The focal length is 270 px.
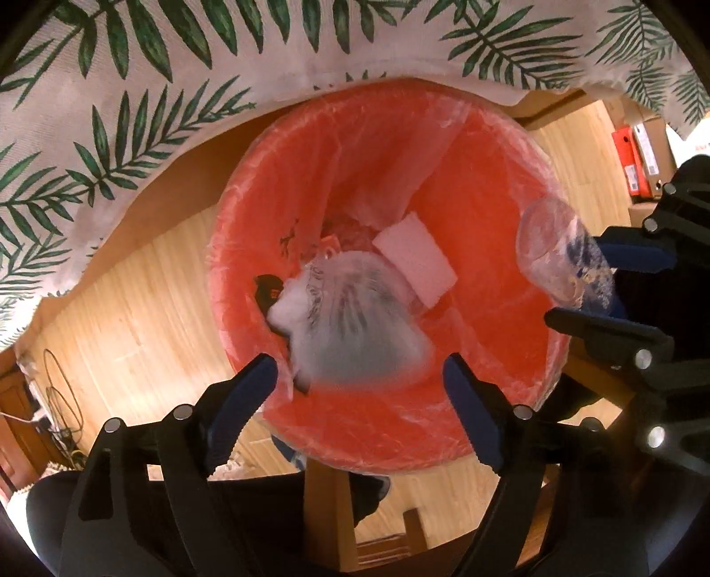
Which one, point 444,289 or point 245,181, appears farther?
point 444,289

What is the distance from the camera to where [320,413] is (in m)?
0.22

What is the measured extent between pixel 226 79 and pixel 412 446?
286 millimetres

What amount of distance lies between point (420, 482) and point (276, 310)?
0.61 m

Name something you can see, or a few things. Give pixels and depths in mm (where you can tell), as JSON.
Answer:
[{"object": "crumpled white plastic bag", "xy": [355, 329]}, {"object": "red bin", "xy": [488, 147], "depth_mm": 175}]

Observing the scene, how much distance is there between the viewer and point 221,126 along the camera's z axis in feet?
0.41

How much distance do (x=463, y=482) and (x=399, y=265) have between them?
635 millimetres

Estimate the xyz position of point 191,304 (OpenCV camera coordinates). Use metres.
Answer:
(-0.293, 0.026, 0.439)

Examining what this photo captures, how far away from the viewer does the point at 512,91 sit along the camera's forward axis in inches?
4.61

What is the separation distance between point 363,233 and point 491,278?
19.2 cm

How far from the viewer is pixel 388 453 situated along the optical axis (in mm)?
203

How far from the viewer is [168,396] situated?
45.8 centimetres

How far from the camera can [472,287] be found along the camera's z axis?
0.33 m

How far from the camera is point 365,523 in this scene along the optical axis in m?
0.55

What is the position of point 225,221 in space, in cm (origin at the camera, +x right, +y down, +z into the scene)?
(-7.8, -4.2, 15.2)

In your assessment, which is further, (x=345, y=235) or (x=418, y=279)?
(x=345, y=235)

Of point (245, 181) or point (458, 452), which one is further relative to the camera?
point (458, 452)

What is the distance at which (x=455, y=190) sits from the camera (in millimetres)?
259
